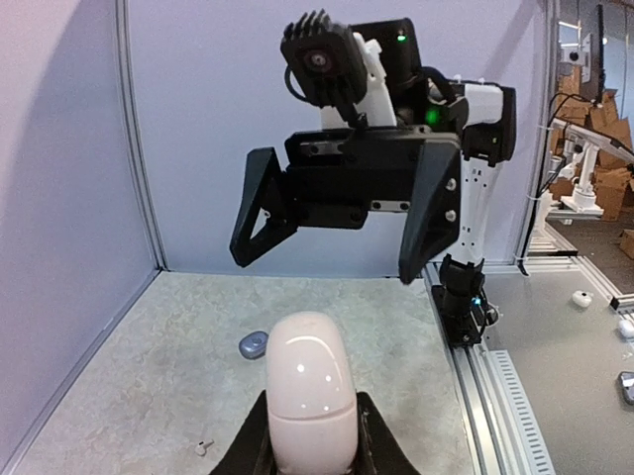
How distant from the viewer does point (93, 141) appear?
2.074ft

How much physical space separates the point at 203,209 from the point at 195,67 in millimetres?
363

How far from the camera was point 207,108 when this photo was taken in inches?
29.05

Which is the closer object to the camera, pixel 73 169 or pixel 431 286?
pixel 73 169

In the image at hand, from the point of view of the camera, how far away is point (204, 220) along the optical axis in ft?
2.848

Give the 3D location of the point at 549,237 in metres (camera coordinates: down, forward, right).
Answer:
(0.014, 0.958, 0.801)

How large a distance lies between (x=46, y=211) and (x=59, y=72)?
0.282 meters

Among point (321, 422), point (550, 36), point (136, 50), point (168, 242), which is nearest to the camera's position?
point (321, 422)

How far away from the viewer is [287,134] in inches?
29.48

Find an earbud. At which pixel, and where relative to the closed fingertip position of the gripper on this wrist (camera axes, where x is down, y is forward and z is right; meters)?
[205, 447], offset (0.266, 0.321, -0.161)

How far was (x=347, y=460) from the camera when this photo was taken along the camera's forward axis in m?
0.064

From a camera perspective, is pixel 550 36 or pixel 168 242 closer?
pixel 550 36

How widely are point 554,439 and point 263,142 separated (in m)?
0.831

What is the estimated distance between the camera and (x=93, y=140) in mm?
632

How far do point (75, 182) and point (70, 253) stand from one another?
5.91 inches

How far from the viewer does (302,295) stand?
76.8 centimetres

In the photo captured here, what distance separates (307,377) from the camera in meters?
0.066

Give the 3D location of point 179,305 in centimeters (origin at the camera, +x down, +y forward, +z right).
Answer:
(16.9, 73.5, -31.4)

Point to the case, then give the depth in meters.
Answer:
[309,390], 0.064 meters
